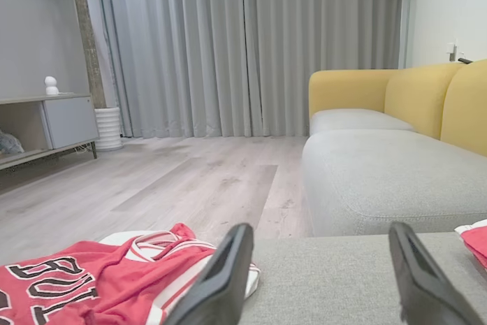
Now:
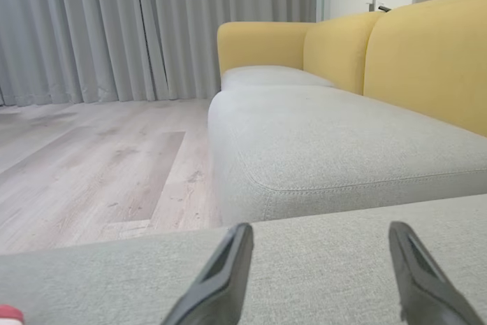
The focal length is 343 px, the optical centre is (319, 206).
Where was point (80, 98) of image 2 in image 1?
[191, 133]
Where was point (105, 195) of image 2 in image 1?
[217, 214]
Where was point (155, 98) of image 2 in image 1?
[251, 135]
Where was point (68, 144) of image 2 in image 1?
[185, 171]
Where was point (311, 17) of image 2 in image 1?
[394, 64]
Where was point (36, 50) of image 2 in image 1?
[162, 93]
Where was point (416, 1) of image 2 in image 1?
out of view
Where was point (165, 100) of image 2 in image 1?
[259, 137]
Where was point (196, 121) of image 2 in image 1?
[286, 156]
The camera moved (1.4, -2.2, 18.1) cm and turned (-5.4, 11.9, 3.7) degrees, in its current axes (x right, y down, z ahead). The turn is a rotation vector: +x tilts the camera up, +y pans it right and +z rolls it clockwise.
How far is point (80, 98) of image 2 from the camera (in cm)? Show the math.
Same point in image 1: (191, 133)
Lens distortion: too large to triangulate
Depth by eye ≈ 304.2 cm
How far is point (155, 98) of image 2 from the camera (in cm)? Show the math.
Same point in image 1: (251, 135)
Lens distortion: small
Corrected for the turn = (251, 135) rotated by (5.4, -11.9, -3.7) degrees = (164, 102)
Disparity in x = 164 - 155 = 9 px, too small to triangulate
Depth by eye ≈ 320.5 cm
